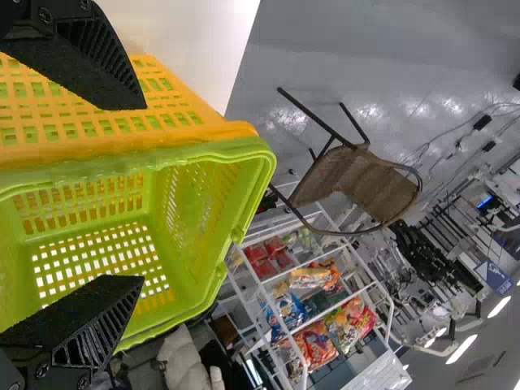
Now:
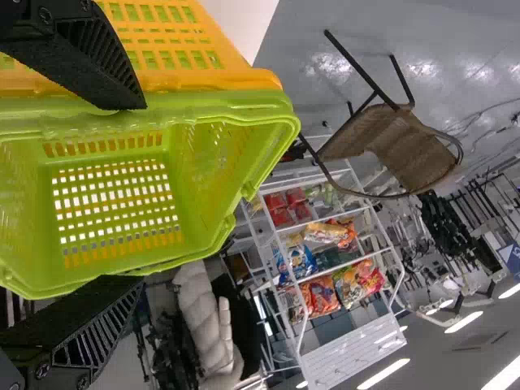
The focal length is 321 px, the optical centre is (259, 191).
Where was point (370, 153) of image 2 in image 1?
[339, 193]
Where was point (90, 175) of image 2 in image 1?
[72, 247]
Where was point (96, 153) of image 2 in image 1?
[76, 225]
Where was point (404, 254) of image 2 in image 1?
[389, 287]
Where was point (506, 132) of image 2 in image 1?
[454, 157]
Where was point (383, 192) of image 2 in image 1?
[358, 229]
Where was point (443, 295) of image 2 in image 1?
[435, 323]
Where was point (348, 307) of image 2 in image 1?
[345, 352]
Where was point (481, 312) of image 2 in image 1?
[475, 335]
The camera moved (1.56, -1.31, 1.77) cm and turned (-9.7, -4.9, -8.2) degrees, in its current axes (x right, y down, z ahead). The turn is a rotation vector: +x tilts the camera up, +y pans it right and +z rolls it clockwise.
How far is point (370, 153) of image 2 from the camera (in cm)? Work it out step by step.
Match in image 1: (339, 193)
Lens distortion: small
Corrected for the turn = (339, 193) rotated by (9.7, 4.9, 8.2) degrees = (373, 152)
Parallax in x = 373 − 370 = 3 px, too small to triangulate
Depth by eye ≈ 297.8 cm
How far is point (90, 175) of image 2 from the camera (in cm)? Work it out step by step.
Match in image 1: (72, 247)
Lens distortion: small
Corrected for the turn = (72, 247) rotated by (9.7, 4.9, 8.2) degrees = (106, 167)
Parallax in x = 106 − 90 = 16 px
Pixels from centre = 106 − 259 = -153 px
Depth = (focal length × move right − pixels from centre × move ahead) ÷ parallax = (321 × 1.56 − (-153) × 1.77) ÷ 16 = (500.76 − (-270.81)) ÷ 16 = 771.57 ÷ 16 = 48.2 cm
